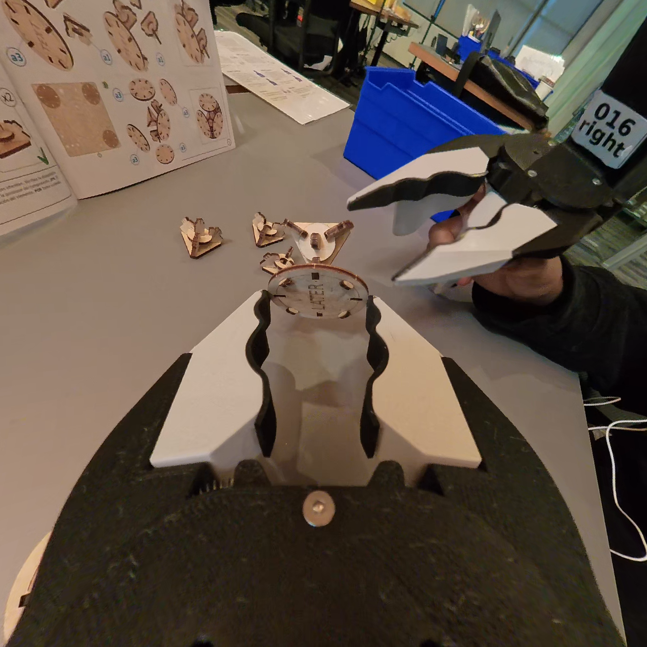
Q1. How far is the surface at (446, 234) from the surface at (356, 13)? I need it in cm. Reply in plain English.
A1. 419.8 centimeters

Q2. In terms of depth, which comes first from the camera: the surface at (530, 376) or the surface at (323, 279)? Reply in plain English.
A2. The surface at (323, 279) is closer.

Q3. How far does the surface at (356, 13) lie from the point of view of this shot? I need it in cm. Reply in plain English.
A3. That's 289.2 centimeters.

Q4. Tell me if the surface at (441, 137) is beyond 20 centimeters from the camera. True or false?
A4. True.

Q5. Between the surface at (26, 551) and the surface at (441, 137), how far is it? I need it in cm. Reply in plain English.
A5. About 46.3 centimeters apart.

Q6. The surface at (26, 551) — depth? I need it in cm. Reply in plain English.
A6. The camera is 10.3 centimeters from the surface at (26, 551).

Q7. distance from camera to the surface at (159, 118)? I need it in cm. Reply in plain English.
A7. 22.8 centimeters from the camera.

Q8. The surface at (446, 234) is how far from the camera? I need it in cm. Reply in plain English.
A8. Maybe 22.5 centimeters.

